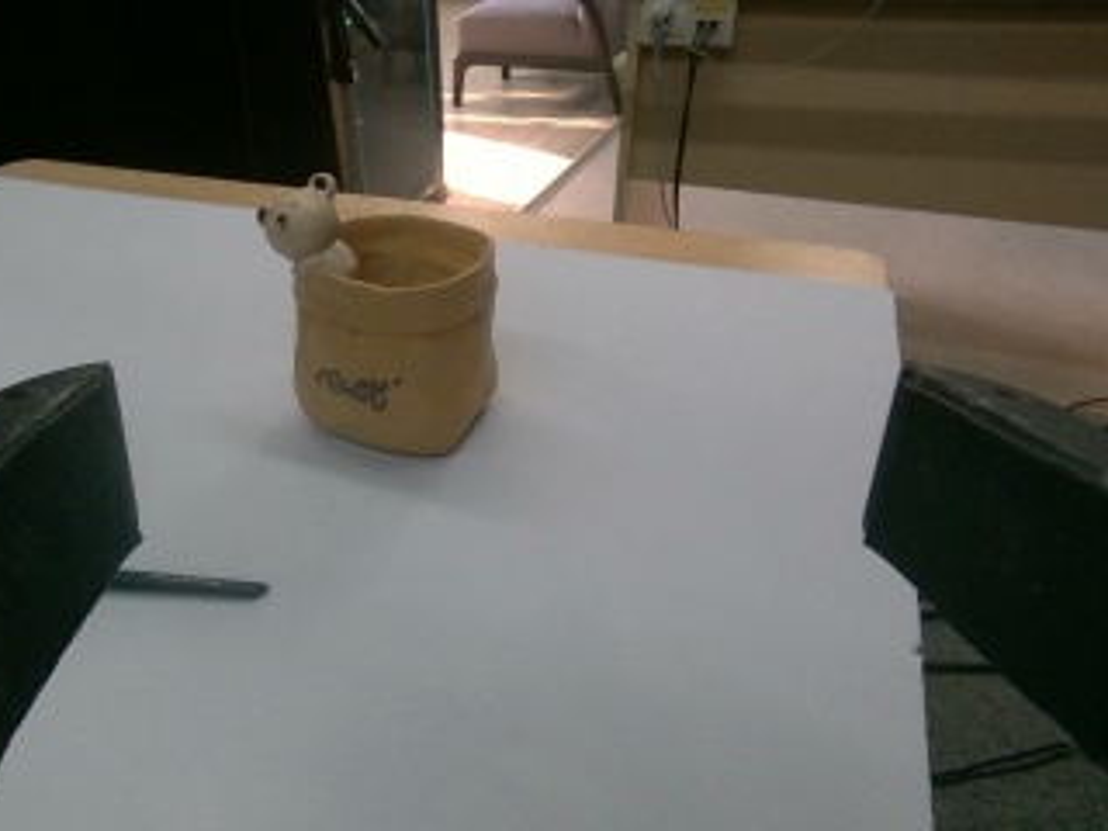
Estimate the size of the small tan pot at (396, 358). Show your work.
Actual span ≈ 10.0 cm
Opposite edges: (396, 216), (396, 451)
Apparent span = 451 - 216 = 235 px
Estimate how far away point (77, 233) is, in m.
0.532
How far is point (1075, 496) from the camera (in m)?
0.065
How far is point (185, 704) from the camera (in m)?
0.220
